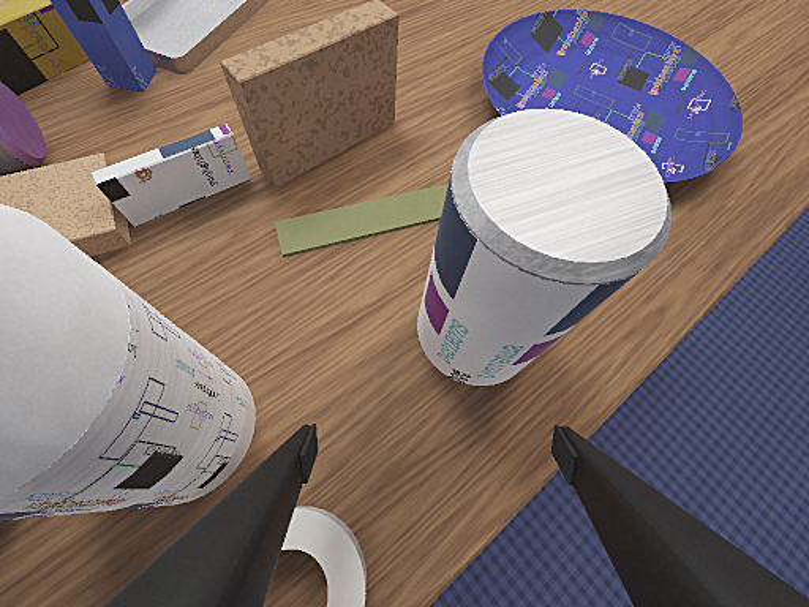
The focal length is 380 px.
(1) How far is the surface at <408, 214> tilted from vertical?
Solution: 90°.
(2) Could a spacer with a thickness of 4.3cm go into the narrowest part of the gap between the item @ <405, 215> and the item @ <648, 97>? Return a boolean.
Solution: False
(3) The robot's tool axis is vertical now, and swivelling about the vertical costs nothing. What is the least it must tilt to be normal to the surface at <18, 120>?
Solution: 90°.
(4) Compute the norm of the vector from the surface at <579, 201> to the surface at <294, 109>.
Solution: 18.2cm.
